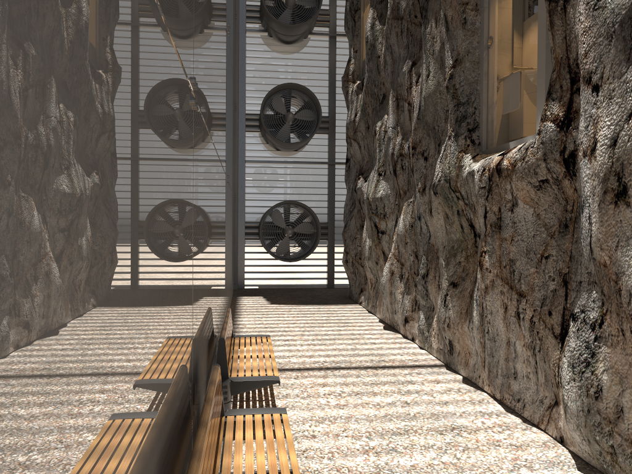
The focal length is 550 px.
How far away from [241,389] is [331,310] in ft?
22.8

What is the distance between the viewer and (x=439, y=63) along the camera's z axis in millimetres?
7292

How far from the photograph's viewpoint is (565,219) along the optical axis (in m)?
4.58

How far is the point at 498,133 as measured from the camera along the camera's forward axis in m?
6.23

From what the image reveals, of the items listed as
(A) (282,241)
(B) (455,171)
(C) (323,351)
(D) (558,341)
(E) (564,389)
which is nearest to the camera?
(E) (564,389)

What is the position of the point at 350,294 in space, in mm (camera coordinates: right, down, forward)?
(841, 1401, 13432)

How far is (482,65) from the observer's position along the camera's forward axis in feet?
20.4

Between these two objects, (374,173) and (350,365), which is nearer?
(350,365)

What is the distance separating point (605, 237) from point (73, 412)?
3.59 meters

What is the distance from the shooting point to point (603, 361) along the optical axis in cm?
381

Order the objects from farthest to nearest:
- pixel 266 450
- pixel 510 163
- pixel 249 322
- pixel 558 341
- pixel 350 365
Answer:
pixel 249 322, pixel 350 365, pixel 510 163, pixel 558 341, pixel 266 450

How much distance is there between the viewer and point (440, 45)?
23.7ft

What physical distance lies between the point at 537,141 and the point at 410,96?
4080 mm

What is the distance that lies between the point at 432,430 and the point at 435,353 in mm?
2721

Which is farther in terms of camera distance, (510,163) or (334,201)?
(334,201)

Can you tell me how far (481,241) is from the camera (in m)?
5.95

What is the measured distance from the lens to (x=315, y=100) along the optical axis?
14295mm

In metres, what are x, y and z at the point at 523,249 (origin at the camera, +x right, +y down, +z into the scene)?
(1.88, 0.11, 4.97)

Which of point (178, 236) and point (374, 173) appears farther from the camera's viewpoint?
point (374, 173)

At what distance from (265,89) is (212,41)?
35.9 feet

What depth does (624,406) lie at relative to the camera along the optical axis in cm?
365

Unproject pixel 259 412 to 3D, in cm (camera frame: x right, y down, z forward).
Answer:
(-39, 123, 383)

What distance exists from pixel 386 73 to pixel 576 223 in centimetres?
635
